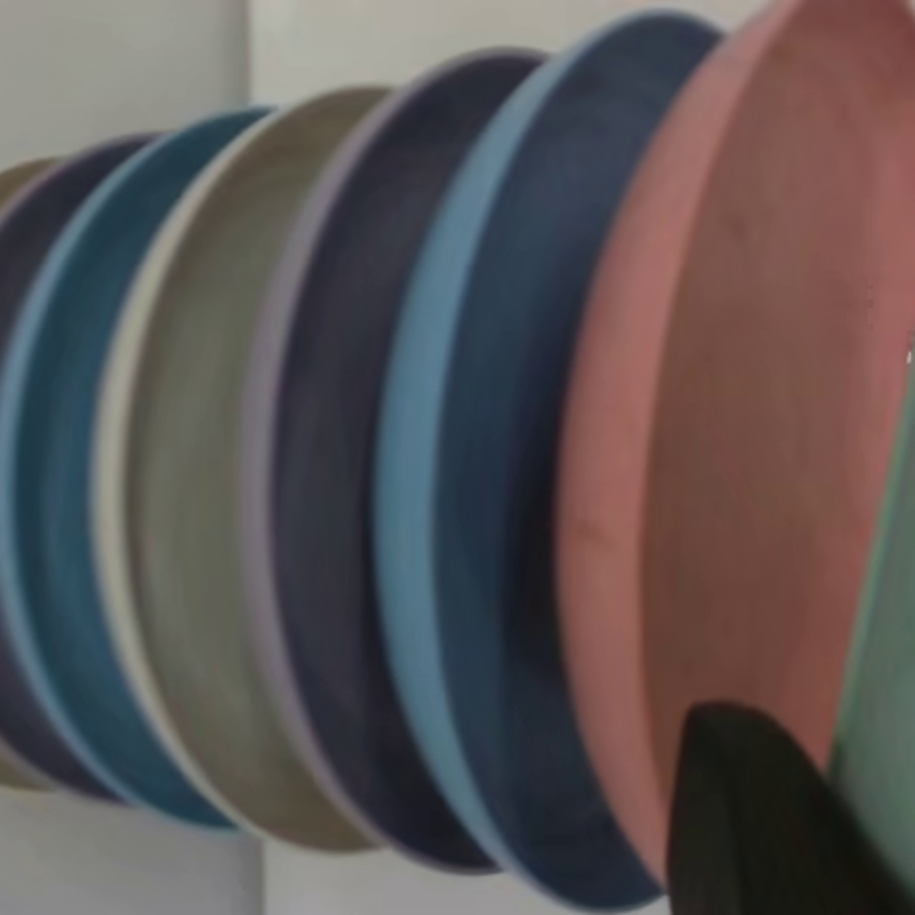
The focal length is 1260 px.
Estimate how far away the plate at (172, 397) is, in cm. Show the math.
Actual span: about 14.8 cm
Opposite edges: (226, 808), (241, 139)
Apparent span = sqrt((241 - 226)^2 + (808 - 139)^2) = 669 px
Depth = focal length * actual span / apparent span = 1260 * 14.8 / 669 = 27.9 cm
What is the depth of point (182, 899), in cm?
46.9
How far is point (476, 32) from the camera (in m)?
0.436
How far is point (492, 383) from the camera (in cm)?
24.1
